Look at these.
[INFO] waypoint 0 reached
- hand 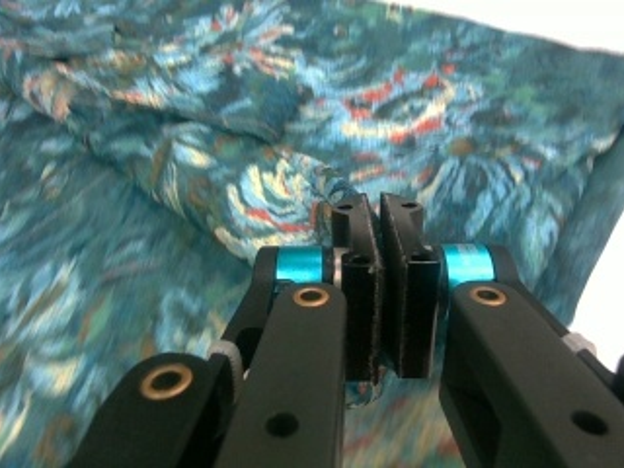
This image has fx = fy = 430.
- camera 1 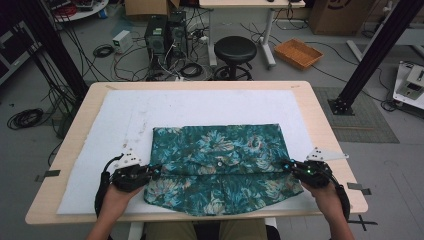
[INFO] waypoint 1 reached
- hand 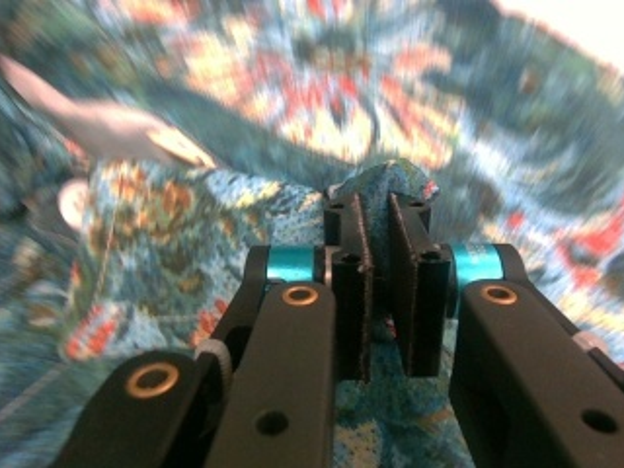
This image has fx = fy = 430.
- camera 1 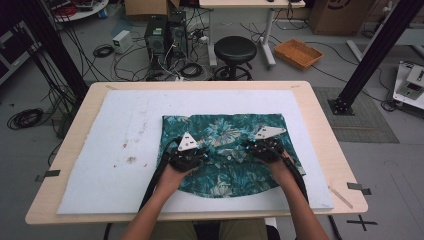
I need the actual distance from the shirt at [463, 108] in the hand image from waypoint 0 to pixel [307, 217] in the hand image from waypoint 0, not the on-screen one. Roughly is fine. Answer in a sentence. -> I'd say 103 mm.
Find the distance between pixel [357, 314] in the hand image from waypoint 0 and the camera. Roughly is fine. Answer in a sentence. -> Its depth is about 87 mm.
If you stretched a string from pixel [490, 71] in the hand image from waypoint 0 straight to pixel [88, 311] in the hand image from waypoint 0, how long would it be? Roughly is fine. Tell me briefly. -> Around 223 mm, point to point.
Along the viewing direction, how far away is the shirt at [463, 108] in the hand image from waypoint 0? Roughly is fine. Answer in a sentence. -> The camera is 208 mm from the shirt at [463, 108] in the hand image from waypoint 0.
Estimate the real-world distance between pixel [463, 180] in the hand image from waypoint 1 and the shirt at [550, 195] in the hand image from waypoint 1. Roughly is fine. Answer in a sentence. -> My estimate is 32 mm.
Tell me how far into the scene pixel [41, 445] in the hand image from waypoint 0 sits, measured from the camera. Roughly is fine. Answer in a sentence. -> I'd say 137 mm.
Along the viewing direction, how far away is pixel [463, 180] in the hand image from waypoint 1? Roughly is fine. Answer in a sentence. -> I'd say 147 mm.
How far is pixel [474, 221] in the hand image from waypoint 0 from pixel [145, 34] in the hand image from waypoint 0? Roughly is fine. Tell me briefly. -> About 260 mm, straight-line.
